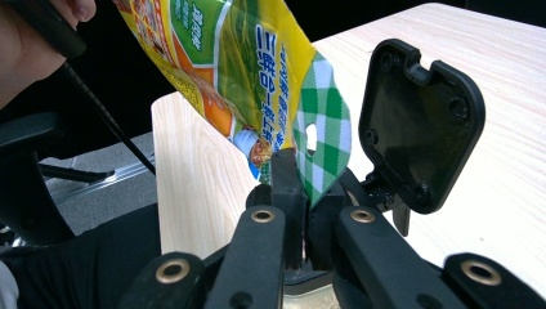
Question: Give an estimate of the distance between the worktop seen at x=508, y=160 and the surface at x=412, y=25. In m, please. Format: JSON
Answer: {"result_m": 0.348}

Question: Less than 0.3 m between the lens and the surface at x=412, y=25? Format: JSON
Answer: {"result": false}

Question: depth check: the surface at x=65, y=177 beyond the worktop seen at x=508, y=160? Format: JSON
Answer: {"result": true}

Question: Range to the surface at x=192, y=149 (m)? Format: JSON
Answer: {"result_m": 0.373}

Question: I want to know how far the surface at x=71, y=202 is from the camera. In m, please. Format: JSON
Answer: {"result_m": 1.256}

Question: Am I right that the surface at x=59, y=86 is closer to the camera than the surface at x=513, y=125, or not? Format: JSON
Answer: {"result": false}

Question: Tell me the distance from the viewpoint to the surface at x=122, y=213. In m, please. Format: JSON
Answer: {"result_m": 1.156}

